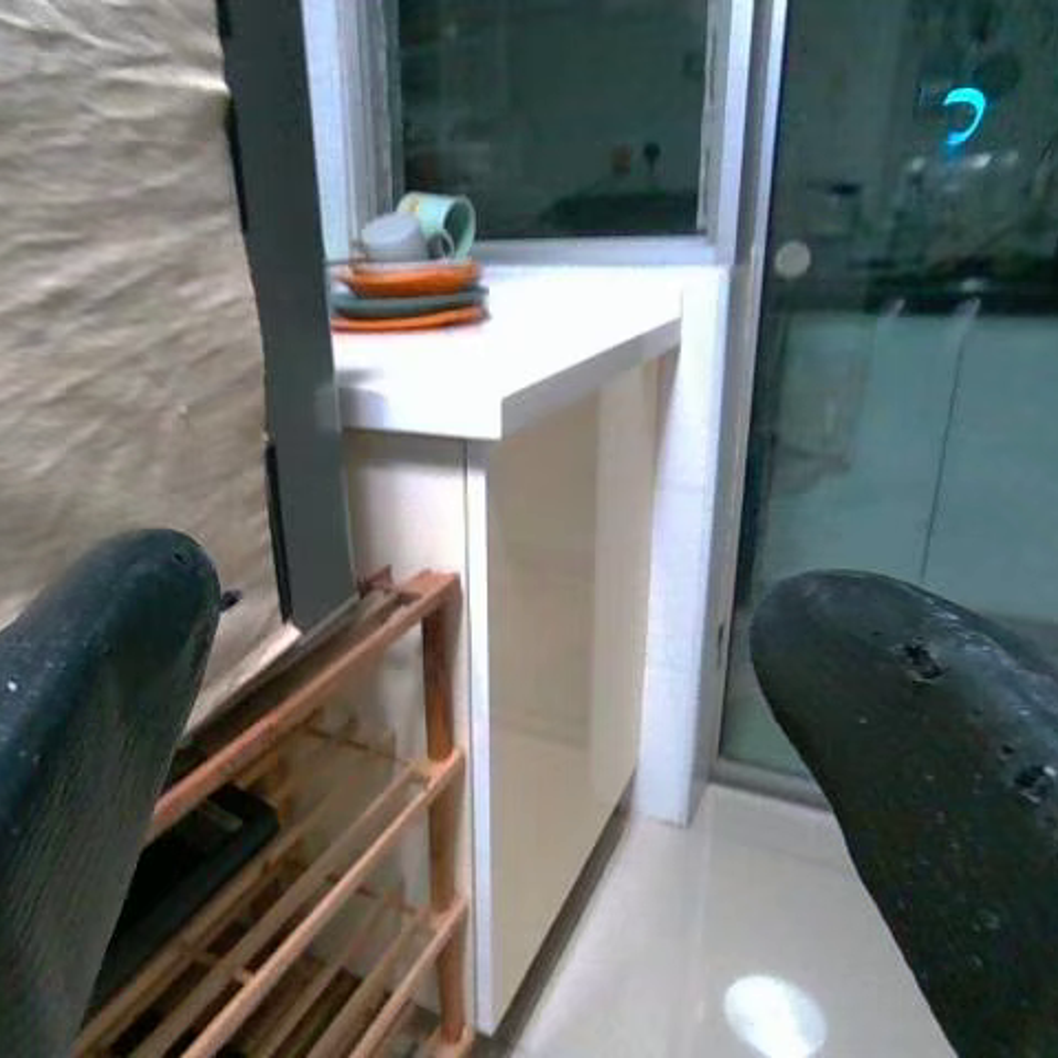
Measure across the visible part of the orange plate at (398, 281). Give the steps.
True size: about 14.3 cm
Edges: (347, 285), (477, 276)
Size in the image = sqrt((477 - 347)^2 + (285 - 276)^2) = 130 px
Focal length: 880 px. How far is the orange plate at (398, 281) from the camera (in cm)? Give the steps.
Distance = focal length * true size / size in the image = 880 * 14.3 / 130 = 96.8 cm
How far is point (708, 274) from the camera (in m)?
0.992
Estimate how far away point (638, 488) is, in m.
1.017
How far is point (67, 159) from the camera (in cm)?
40.4
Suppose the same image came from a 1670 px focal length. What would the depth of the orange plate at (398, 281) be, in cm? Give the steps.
Distance = focal length * true size / size in the image = 1670 * 14.3 / 130 = 183.7 cm
